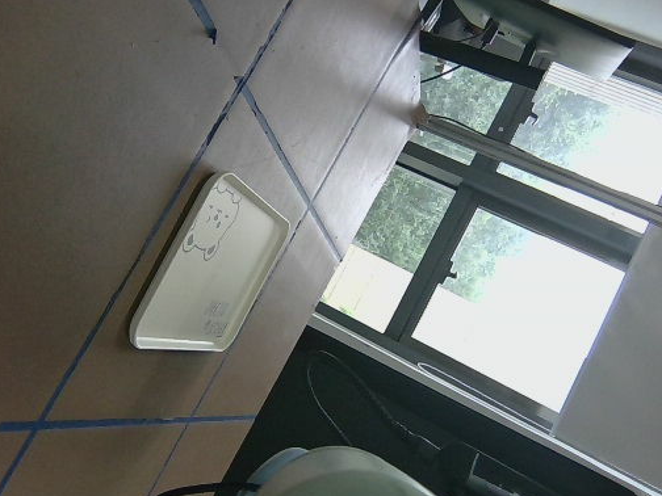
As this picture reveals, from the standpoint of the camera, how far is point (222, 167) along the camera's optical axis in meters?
0.68

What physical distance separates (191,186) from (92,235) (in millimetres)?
140

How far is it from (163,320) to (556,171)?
3.192ft

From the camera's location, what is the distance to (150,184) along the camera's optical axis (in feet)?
1.86

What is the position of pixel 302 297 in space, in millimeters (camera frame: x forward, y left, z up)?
(1238, 58, -100)

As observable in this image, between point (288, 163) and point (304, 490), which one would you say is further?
point (288, 163)

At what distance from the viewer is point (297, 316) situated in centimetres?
126.2

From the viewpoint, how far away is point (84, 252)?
1.710 feet

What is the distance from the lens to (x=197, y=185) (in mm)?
648

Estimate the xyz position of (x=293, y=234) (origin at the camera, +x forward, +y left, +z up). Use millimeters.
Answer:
(1009, 62, 23)

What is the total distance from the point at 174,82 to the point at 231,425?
80.8 cm

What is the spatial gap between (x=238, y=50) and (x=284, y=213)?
1.160 ft

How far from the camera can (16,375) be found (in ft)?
1.67

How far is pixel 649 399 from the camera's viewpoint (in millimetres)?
2012

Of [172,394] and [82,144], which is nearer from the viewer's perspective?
[82,144]

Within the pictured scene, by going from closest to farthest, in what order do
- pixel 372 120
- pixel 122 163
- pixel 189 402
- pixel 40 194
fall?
pixel 40 194 → pixel 122 163 → pixel 189 402 → pixel 372 120

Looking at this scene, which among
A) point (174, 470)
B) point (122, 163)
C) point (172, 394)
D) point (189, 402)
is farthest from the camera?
point (174, 470)

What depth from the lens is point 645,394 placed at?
6.615ft

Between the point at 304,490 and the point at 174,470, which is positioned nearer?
the point at 304,490

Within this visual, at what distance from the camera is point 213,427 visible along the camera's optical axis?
107.6 cm

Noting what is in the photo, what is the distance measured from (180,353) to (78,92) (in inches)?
17.68

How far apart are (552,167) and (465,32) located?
34.8cm

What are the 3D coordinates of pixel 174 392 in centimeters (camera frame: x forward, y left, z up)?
(84.6, 22.0, -20.3)
